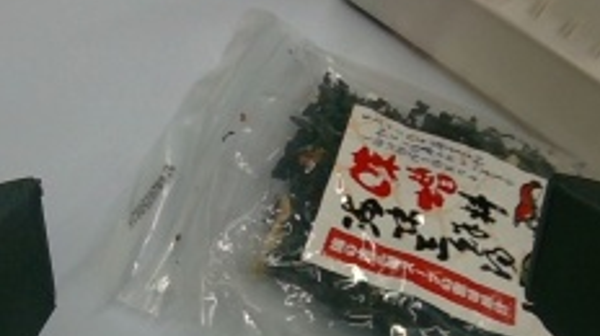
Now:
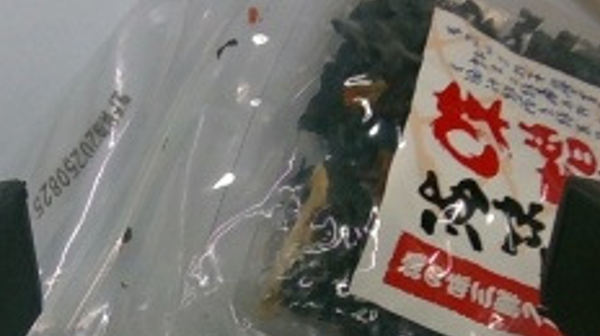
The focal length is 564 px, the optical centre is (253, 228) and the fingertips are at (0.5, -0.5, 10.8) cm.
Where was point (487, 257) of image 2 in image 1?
[383, 239]
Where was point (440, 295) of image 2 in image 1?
[354, 260]
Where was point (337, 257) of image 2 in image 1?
[294, 242]
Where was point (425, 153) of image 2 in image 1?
[345, 186]
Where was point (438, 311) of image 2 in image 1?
[353, 267]
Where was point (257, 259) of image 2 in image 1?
[249, 244]
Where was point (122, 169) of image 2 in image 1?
[172, 206]
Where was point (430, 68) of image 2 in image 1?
[349, 139]
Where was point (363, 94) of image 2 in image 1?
[310, 156]
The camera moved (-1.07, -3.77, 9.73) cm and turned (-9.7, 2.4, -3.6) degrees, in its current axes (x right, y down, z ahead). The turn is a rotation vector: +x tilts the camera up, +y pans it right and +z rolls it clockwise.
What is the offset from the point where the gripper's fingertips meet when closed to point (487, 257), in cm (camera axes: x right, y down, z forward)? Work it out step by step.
Same point in image 1: (383, 239)
Lens distortion: small
Corrected for the turn = (383, 239) rotated by (9.7, -2.4, 3.6) degrees = (362, 151)
Disparity in x = 362 − 487 = -125 px
Pixels from centre = 362 − 253 = 109 px
Depth = (focal length × move right − pixels from centre × move ahead) ÷ disparity = (564 × (-1.07) − 109 × 9.73) ÷ (-125) = (-603.48 − 1060.57) ÷ (-125) = -1664.05 ÷ (-125) = 13.3 cm
Right of the camera = (x − centre x) × depth ÷ focal length = (487 − 253) × 13.3 ÷ 564 = 5.5 cm
Down from the camera = (y − centre y) × depth ÷ focal length = (257 − 228) × 13.3 ÷ 564 = 0.7 cm
From the fingertips = (right, down, depth) − fingertips = (5.5, 0.7, 13.3) − (0.5, -0.5, 10.8) = (5.0, 1.2, 2.5) cm
Between the fingers? no
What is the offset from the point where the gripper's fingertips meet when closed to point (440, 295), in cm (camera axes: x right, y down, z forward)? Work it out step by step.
Same point in image 1: (354, 260)
Lens distortion: small
Corrected for the turn = (354, 260) rotated by (9.7, -2.4, 3.6) degrees = (331, 170)
Disparity in y = 170 − 295 = -125 px
Pixels from centre = 170 − 228 = -58 px
Depth = (focal length × move down − pixels from centre × move ahead) ÷ disparity = (564 × (-3.77) − (-58) × 9.73) ÷ (-125) = (-2126.28 − (-564.34)) ÷ (-125) = -1561.94 ÷ (-125) = 12.5 cm
Right of the camera = (x − centre x) × depth ÷ focal length = (440 − 253) × 12.5 ÷ 564 = 4.1 cm
Down from the camera = (y − centre y) × depth ÷ focal length = (295 − 228) × 12.5 ÷ 564 = 1.5 cm
From the fingertips = (right, down, depth) − fingertips = (4.1, 1.5, 12.5) − (0.5, -0.5, 10.8) = (3.6, 2.0, 1.7) cm
Between the fingers? no
